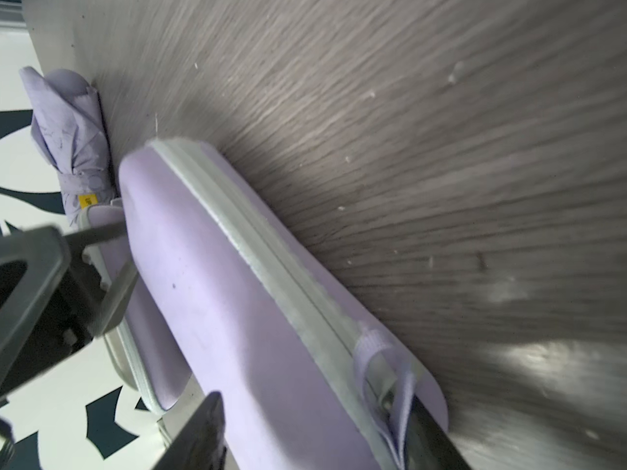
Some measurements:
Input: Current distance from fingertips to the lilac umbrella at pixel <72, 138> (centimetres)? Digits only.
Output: 34.8
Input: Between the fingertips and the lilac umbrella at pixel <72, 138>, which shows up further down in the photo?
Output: the fingertips
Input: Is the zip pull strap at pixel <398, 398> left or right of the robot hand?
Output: right
